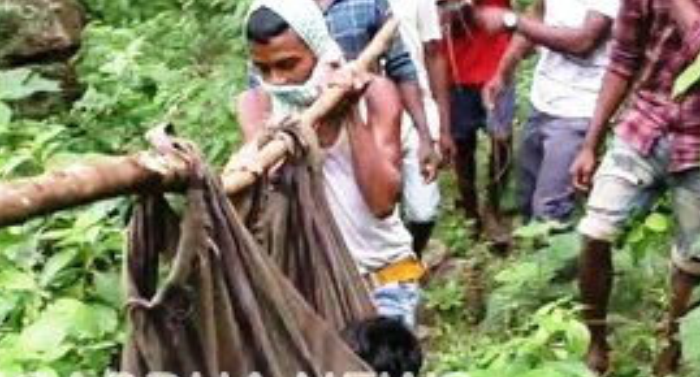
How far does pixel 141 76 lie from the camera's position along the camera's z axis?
18.5 ft

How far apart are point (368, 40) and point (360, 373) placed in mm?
1634

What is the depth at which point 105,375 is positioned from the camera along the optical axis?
300 centimetres

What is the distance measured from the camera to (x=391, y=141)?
3728mm

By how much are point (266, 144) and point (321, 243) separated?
0.81 ft

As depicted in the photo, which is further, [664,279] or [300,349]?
[664,279]

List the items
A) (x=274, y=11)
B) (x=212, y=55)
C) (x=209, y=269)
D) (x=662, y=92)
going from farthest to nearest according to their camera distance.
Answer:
(x=212, y=55)
(x=662, y=92)
(x=274, y=11)
(x=209, y=269)

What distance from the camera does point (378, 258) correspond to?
375 centimetres

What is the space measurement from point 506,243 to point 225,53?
3064 millimetres

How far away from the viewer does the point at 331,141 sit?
12.0 ft

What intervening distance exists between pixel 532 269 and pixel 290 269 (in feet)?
6.01

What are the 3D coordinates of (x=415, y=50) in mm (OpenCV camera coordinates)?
(198, -422, 4865)

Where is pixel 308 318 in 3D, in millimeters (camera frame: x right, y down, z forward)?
(-75, 236, 2835)

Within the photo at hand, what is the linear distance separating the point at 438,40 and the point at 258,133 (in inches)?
78.0

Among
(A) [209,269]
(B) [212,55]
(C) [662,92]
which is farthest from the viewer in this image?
(B) [212,55]

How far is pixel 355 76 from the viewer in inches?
137

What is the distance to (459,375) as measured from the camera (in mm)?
3361

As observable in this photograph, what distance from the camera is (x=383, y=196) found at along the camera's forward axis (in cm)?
366

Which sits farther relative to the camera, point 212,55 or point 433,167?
point 212,55

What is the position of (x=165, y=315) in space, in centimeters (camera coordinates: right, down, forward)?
(-30, 20, 249)

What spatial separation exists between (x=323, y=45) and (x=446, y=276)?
223 centimetres

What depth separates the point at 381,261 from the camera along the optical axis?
12.3 ft

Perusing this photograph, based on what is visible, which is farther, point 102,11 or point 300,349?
point 102,11
